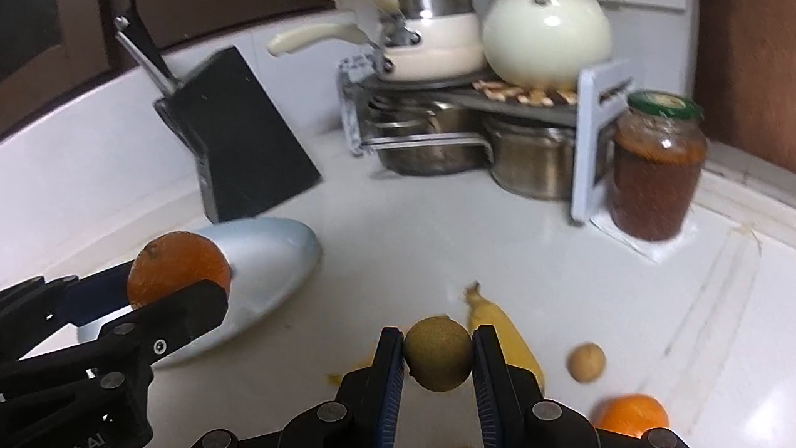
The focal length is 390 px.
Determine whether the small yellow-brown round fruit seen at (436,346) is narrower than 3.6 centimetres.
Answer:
Yes.
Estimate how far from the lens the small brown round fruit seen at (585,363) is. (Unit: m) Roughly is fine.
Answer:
0.24 metres.
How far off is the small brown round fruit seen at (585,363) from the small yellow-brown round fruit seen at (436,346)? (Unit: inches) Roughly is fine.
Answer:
7 inches.
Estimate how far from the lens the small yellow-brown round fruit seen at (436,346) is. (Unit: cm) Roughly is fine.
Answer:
11 centimetres.
